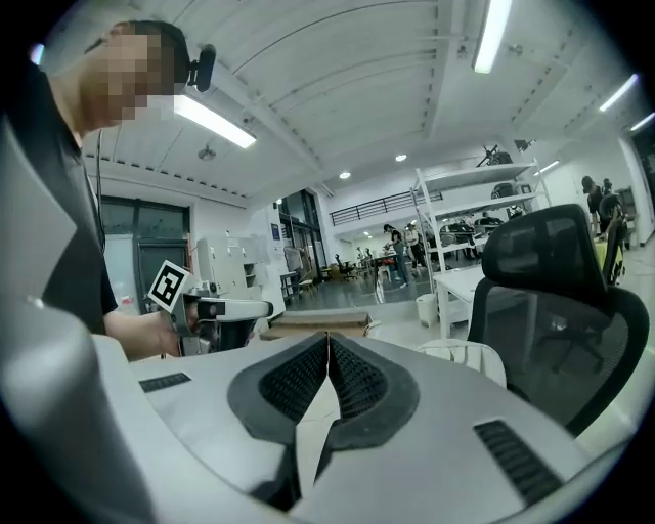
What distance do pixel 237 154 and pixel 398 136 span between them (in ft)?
8.38

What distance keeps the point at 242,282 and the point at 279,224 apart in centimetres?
242.7

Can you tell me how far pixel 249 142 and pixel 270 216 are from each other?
2847mm

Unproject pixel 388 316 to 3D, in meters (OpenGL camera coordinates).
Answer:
(0.982, -0.954, -2.297)

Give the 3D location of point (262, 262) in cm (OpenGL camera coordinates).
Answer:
(-128.3, -10.4, -294.6)

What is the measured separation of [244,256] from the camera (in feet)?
8.40

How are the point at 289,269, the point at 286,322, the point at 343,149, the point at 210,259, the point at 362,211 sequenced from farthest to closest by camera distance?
the point at 362,211 > the point at 289,269 > the point at 286,322 > the point at 343,149 > the point at 210,259

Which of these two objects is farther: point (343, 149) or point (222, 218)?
point (222, 218)

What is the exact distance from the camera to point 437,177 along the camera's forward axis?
149.9cm

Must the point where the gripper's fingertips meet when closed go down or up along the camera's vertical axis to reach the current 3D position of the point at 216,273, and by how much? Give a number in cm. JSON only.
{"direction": "down", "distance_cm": 19.3}

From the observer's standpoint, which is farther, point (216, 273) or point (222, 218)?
point (222, 218)

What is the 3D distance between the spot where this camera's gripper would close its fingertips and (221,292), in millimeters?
2522

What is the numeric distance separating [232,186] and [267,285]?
207.7 cm

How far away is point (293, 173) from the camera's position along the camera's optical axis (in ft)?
9.01

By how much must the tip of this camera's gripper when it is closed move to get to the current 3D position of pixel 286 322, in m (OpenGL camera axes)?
(-0.745, -1.153, -2.562)

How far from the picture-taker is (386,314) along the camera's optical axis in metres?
2.31

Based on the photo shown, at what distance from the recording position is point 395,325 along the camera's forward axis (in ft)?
6.83

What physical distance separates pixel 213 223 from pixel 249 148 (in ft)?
5.04

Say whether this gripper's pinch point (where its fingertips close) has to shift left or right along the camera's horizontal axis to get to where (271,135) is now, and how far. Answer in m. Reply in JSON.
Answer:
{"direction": "left", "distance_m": 0.735}

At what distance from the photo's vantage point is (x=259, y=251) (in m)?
2.94

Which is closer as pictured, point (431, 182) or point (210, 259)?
point (431, 182)

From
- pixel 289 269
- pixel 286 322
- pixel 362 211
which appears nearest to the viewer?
pixel 286 322

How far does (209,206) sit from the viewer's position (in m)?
2.45

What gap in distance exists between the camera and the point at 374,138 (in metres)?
2.10

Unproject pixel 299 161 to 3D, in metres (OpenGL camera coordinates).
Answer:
(-0.477, 1.657, -2.400)

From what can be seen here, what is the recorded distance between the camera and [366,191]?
545.1 cm

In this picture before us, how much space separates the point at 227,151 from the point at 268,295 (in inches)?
99.37
